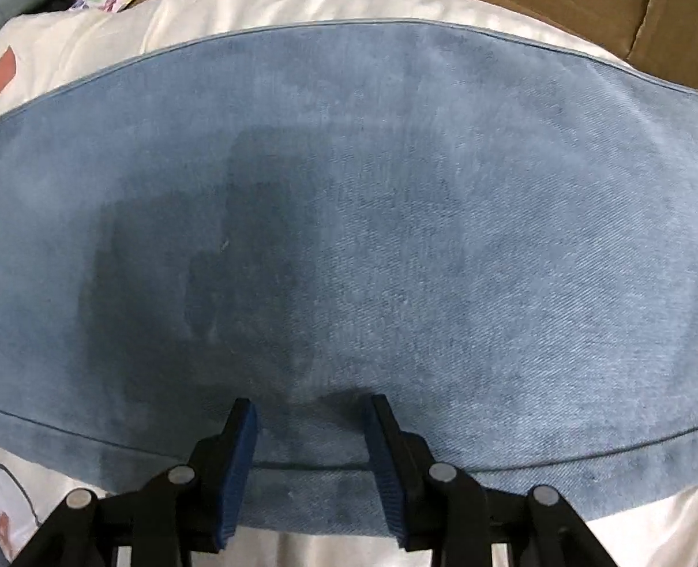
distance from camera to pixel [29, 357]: 0.125 m
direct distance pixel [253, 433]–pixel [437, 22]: 0.200 m
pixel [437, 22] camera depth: 0.142 m
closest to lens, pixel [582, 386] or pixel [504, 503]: Pixel [504, 503]
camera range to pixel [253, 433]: 0.099 m
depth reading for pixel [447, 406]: 0.110 m
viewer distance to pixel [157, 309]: 0.124 m
